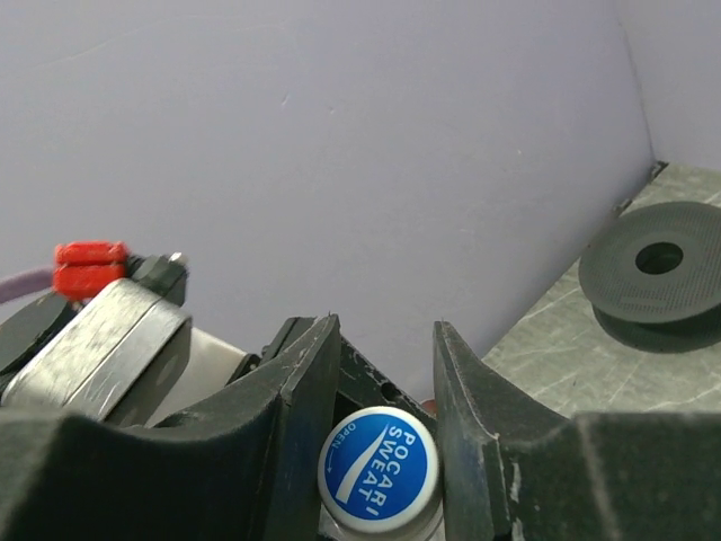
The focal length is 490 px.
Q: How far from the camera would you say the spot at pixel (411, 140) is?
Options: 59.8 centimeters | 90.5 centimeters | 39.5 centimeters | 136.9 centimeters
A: 59.8 centimeters
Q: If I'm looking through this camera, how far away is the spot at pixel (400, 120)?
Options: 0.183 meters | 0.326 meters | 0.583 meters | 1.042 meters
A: 0.583 meters
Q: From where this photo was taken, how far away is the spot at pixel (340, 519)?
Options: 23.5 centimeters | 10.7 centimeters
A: 10.7 centimeters
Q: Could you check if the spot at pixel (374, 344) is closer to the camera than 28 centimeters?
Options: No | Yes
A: No
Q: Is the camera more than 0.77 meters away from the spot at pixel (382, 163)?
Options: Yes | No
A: No
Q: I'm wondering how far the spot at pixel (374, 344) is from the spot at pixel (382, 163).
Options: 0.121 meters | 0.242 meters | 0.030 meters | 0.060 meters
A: 0.242 meters
